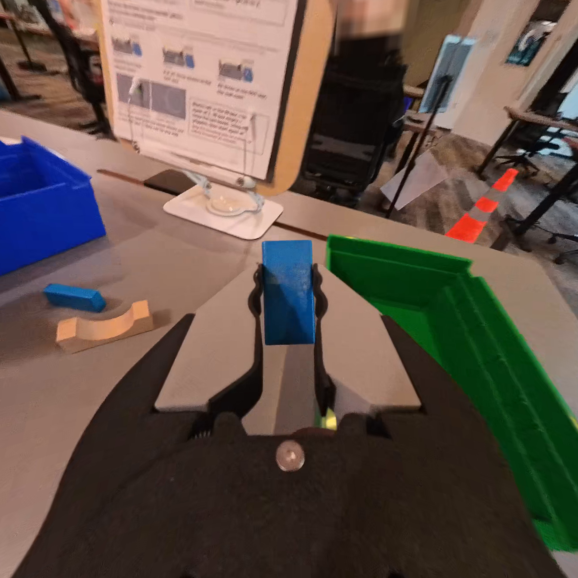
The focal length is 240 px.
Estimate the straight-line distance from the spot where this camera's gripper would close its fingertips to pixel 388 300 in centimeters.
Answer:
31.1

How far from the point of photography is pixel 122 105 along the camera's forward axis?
0.388 m

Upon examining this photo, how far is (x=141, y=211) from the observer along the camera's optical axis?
498 millimetres

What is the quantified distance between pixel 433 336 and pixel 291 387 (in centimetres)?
23.7

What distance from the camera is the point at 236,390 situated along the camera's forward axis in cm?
6.7

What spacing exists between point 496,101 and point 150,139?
6871mm

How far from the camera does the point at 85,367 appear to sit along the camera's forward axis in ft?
0.906

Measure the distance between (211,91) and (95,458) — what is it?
0.433 metres

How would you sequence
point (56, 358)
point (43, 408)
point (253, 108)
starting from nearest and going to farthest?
point (43, 408), point (56, 358), point (253, 108)

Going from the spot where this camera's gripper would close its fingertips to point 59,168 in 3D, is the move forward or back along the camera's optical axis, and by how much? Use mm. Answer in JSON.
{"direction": "forward", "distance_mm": 257}

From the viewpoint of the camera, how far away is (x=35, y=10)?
3.762 m

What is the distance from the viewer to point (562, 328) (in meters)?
0.426

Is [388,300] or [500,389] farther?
[388,300]

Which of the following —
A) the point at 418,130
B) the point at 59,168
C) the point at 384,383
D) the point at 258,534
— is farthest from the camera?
the point at 418,130

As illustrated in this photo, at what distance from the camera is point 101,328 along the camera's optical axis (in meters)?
0.299

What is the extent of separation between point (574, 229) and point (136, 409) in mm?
4131

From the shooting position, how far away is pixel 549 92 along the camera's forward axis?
3.748m

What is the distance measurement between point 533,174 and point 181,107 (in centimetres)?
552.1

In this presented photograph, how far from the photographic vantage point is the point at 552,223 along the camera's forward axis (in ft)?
8.807

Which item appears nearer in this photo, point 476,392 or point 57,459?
point 57,459

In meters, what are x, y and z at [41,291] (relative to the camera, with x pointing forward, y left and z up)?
(0.336, 0.343, -0.004)

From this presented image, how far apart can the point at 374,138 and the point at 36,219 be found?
5.402ft

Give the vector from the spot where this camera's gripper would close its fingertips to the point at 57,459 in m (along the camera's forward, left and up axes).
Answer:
(0.067, 0.208, -0.168)

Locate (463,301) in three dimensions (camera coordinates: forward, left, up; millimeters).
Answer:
(339, -244, -17)

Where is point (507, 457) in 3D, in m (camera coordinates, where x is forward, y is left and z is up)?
(0.238, -0.215, -0.165)

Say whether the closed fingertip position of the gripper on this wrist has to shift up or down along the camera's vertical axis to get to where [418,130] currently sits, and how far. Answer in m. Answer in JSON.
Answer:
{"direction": "up", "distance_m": 1.149}

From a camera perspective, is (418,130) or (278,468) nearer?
(278,468)
